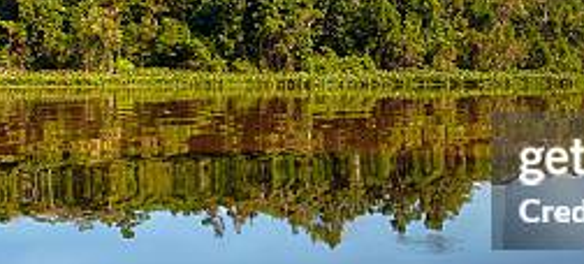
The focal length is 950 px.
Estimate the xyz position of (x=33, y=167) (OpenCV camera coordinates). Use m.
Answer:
(-4.78, 0.65, 18.12)

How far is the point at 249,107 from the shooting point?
129 ft

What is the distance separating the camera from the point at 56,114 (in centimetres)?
3480

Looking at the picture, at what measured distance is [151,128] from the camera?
2730 cm

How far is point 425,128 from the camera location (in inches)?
1074

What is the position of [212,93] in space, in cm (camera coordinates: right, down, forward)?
(-461, -225, 5564)

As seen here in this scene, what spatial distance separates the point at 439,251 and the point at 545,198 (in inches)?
189

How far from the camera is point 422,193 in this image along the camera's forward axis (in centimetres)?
1478

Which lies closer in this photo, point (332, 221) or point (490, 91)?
point (332, 221)

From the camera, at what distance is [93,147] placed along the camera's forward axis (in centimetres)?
2193

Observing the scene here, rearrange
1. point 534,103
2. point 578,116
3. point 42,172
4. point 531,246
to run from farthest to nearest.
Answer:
point 534,103 → point 578,116 → point 42,172 → point 531,246

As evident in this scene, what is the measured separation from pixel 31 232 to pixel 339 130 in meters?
15.0

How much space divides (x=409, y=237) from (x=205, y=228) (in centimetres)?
260

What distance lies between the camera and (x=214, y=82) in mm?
66259

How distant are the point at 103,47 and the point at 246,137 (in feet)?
181

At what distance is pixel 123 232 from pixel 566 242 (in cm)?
535

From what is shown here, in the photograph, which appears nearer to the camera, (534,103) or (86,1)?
(534,103)

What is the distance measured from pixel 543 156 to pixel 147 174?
836 cm

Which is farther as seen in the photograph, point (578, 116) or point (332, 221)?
point (578, 116)

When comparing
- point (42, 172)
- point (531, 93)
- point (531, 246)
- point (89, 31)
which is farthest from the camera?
point (89, 31)

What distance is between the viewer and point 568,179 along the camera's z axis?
16.3m

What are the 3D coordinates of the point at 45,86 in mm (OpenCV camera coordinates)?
(-16960, -3174, 66851)

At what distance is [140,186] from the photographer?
51.7 ft
